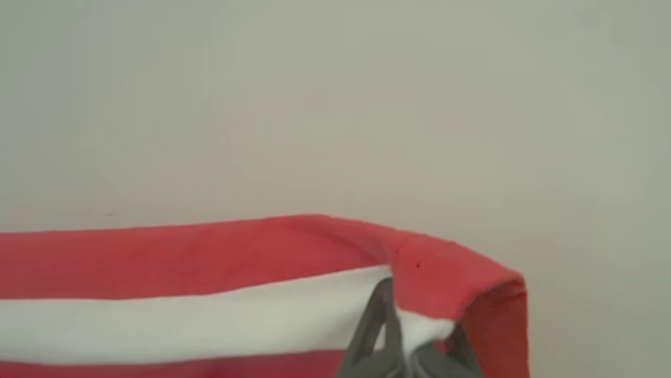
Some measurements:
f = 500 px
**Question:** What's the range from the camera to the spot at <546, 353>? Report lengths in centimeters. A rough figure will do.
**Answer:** About 21 cm from the camera.

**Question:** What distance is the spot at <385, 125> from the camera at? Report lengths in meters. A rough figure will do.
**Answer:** Roughly 0.21 m from the viewpoint.

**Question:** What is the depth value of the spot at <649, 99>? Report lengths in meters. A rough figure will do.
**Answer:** That's 0.17 m.

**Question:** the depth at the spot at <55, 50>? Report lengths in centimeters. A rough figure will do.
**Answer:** The spot at <55, 50> sits about 26 cm away.

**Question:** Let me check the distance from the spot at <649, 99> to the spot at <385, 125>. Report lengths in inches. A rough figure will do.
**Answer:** I get 4 in.

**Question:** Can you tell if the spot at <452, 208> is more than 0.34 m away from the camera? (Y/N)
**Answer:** N

